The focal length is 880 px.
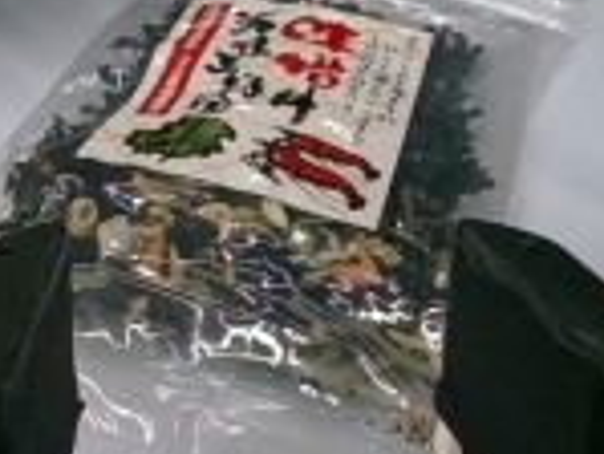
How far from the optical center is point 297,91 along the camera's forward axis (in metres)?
0.316

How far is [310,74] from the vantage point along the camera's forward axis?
326 mm

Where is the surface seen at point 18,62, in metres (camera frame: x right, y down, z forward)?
(-0.122, -0.070, 0.365)

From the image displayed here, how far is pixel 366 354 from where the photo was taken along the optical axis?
0.245 metres

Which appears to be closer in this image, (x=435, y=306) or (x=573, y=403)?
(x=573, y=403)

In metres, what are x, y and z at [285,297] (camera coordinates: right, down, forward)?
(-0.005, 0.020, 0.252)

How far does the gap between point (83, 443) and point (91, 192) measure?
79mm

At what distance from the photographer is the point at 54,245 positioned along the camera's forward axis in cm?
9.3

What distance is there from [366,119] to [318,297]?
0.081m

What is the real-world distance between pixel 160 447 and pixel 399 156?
0.411 feet

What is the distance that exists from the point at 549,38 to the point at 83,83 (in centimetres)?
19.4

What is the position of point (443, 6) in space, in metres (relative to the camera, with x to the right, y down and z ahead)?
(0.058, -0.092, 0.379)

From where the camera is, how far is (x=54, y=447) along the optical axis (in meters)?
0.083

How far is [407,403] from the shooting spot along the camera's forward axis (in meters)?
0.239

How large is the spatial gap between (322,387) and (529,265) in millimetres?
153

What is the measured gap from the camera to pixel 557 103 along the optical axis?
0.361 m

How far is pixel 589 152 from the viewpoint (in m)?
0.340

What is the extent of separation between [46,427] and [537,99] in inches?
12.22

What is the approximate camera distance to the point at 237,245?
260 mm
